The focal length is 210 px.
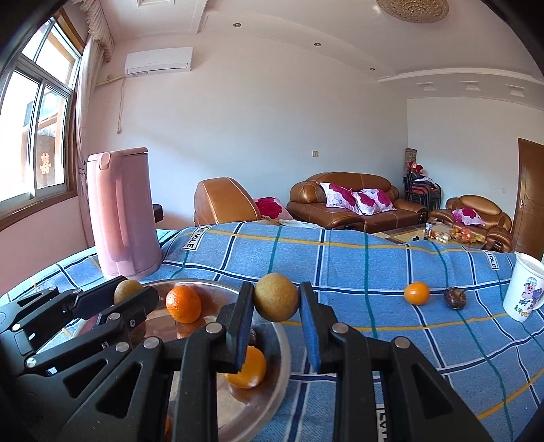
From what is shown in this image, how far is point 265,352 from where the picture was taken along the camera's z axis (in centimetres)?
18.0

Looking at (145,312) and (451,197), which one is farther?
(451,197)

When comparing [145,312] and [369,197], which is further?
[369,197]

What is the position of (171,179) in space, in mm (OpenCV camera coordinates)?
(-1151, -608, 2074)

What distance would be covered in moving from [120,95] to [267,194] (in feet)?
7.427

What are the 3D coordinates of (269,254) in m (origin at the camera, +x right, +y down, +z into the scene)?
(-0.009, 0.033, 0.344)

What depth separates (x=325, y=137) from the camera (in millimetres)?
2713

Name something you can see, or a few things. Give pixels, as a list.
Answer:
- white cartoon mug (525, 292)
- dark brown fruit (455, 298)

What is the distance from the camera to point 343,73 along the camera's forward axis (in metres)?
2.507

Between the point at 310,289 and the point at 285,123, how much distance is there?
2.744 meters

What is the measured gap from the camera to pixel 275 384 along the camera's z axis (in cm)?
12.6

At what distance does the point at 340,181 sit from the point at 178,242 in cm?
264.8

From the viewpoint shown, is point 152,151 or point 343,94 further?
point 343,94

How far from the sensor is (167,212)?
84.92 inches

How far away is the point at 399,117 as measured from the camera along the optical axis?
3.267 m

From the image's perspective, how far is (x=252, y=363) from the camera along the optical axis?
0.149 metres

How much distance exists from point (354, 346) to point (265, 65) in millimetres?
2995

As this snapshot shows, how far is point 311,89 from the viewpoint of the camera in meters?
2.411
